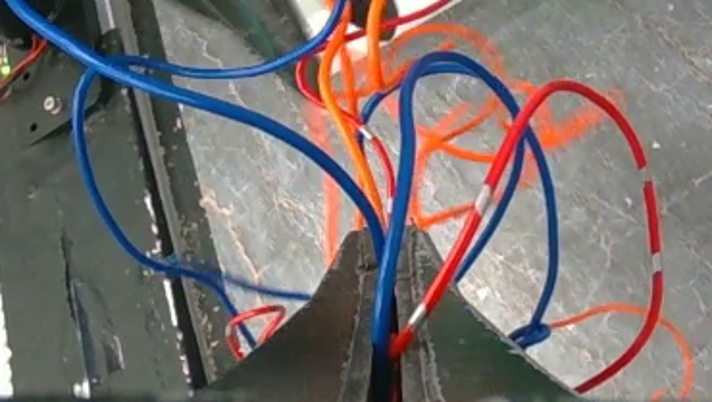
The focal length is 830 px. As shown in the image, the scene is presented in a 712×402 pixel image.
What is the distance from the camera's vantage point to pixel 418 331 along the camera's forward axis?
97mm

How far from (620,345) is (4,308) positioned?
354 mm

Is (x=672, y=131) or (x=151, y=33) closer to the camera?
(x=672, y=131)

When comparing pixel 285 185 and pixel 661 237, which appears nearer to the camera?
pixel 661 237

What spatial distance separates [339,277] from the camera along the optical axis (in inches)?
4.66

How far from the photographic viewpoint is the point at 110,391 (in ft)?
1.539

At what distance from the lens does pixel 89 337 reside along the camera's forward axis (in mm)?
464

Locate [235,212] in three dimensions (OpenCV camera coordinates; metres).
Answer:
(-0.062, 0.005, 0.441)

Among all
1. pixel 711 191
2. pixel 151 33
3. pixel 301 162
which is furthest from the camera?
pixel 151 33

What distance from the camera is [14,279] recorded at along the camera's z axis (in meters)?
0.501

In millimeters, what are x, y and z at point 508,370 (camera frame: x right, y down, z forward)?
(16, 17, 85)

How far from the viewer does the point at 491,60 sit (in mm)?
389

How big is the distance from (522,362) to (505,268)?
27.7 cm

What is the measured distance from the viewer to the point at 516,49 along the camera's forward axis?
0.383 meters

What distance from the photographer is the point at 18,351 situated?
0.485 m

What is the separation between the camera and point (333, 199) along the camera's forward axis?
1.356ft

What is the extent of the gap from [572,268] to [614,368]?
44 millimetres

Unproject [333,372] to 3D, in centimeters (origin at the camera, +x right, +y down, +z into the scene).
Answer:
(-0.2, 1.7, 8.6)

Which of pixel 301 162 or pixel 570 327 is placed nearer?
pixel 570 327

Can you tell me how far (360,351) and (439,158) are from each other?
0.302 metres

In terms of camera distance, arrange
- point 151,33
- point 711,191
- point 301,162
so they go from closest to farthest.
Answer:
point 711,191, point 301,162, point 151,33

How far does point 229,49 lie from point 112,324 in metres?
0.164

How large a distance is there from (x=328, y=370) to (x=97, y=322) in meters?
0.406
